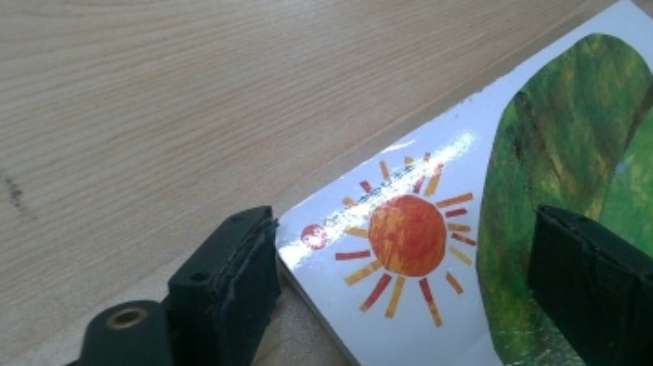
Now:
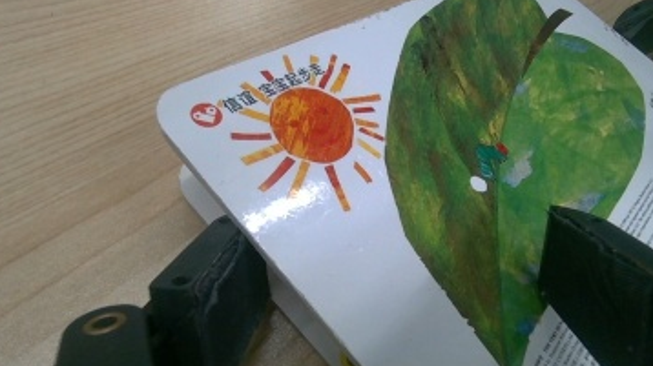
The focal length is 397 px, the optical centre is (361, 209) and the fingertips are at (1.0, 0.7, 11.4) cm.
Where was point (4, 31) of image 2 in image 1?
[124, 56]
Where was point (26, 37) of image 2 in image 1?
[142, 61]
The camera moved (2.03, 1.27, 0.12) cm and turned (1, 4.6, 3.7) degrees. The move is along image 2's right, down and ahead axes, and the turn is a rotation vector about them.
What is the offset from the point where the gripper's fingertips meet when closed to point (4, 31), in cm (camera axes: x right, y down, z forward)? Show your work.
Match in image 1: (124, 56)
Lens distortion: small
Without the rotation = (124, 56) rotated by (-1, -4.6, -3.7) degrees = (70, 73)
Shift in x = 70 - 4 = 66 px
Pixels from centre = 70 - 361 = -291 px
Depth = (focal length · move right - pixels from centre · move ahead) / shift = (397 · 2.03 - (-291) · 0.12) / 66 = (805.91 - (-34.92)) / 66 = 840.83 / 66 = 12.7 cm
Right of the camera = (x - centre x) · depth / focal length = (4 - 361) · 12.7 / 397 = -11.4 cm
Down from the camera = (y - centre y) · depth / focal length = (31 - 209) · 12.7 / 397 = -5.7 cm
Offset = (right, down, depth) - fingertips = (-11.4, -5.7, 12.7) - (1.0, 0.7, 11.4) = (-12.4, -6.4, 1.3) cm
Would closing now pinch that exact spot? no
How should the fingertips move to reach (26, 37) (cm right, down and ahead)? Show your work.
Match in image 1: (142, 61)
Lens distortion: small
Without the rotation = (142, 61) rotated by (-1, -4.6, -3.7) degrees = (90, 78)
Shift in x = 90 - 26 = 64 px
Pixels from centre = 90 - 361 = -271 px
Depth = (focal length · move right - pixels from centre · move ahead) / shift = (397 · 2.03 - (-271) · 0.12) / 64 = (805.91 - (-32.52)) / 64 = 838.43 / 64 = 13.1 cm
Right of the camera ≈ -11.2 cm
Down from the camera ≈ -5.8 cm
Offset = (right, down, depth) - fingertips = (-11.2, -5.8, 13.1) - (1.0, 0.7, 11.4) = (-12.2, -6.5, 1.7) cm
Would closing now pinch that exact spot? no
